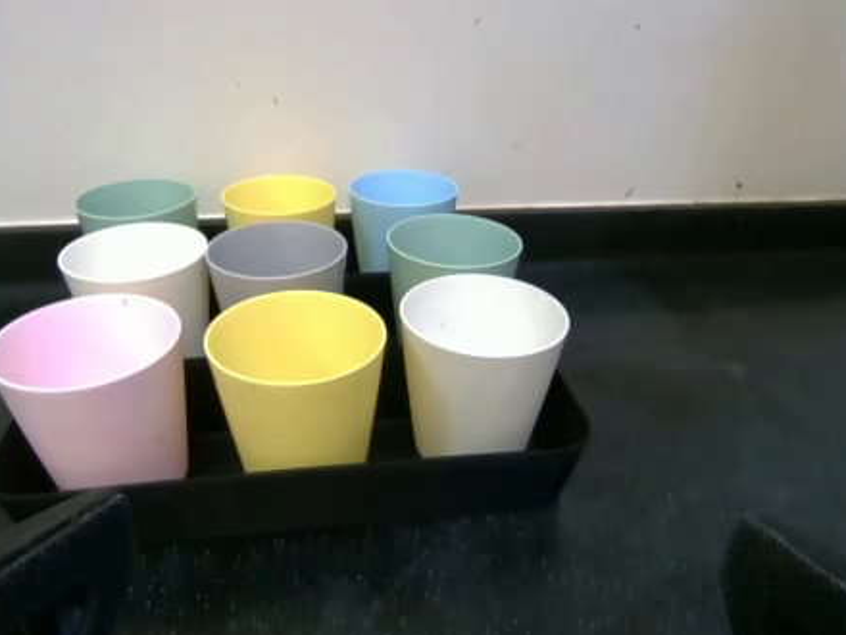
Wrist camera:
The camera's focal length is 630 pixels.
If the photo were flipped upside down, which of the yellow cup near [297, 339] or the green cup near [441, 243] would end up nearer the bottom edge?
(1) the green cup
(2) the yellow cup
(1) the green cup

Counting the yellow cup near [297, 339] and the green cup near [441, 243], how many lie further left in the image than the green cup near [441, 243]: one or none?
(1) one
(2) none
(1) one

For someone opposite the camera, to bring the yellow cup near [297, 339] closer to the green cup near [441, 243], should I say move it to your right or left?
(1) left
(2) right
(1) left

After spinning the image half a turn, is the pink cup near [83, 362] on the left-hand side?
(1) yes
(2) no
(2) no

